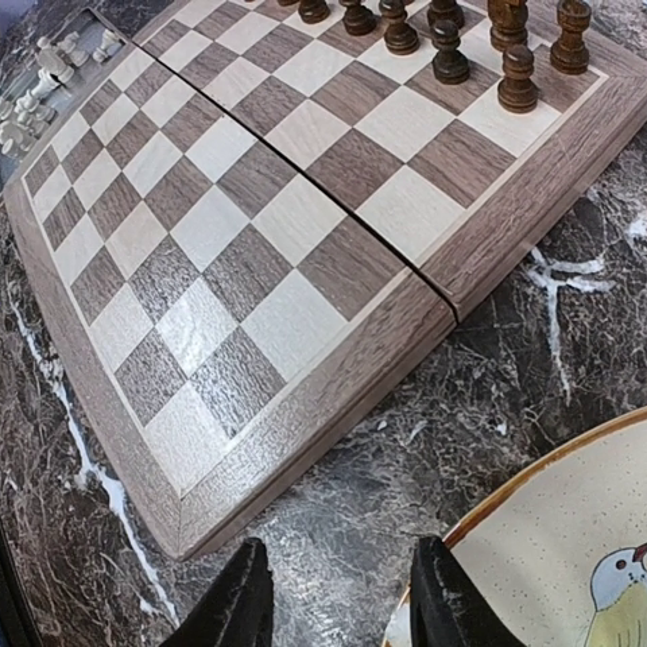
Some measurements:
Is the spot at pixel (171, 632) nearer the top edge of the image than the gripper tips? No
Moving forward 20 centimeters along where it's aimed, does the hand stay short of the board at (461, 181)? No
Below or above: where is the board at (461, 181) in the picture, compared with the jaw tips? Above
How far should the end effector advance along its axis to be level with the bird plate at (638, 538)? Approximately 1.7 centimeters
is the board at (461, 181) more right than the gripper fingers Yes
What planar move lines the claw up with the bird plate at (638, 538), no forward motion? 10.0 centimeters right / 3.1 centimeters down
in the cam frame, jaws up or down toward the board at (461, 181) Up
